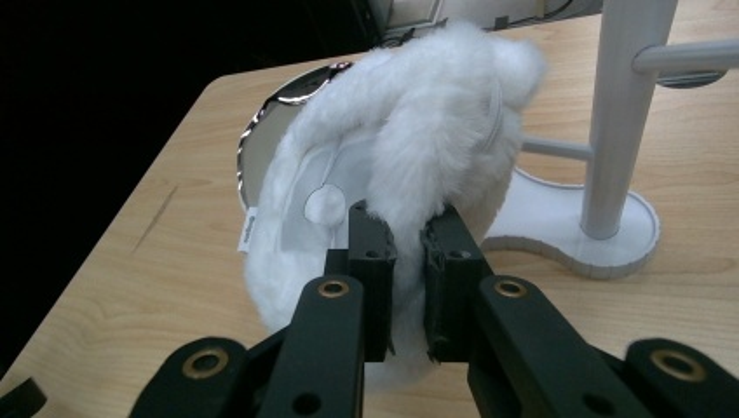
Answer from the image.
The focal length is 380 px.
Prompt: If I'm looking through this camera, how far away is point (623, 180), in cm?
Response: about 17.9 centimeters

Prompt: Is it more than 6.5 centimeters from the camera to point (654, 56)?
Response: yes

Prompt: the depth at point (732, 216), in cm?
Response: about 21.3 centimeters

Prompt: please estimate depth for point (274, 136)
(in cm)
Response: about 25.8 centimeters

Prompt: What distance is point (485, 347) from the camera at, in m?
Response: about 0.074 meters

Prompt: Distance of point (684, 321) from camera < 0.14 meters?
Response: no

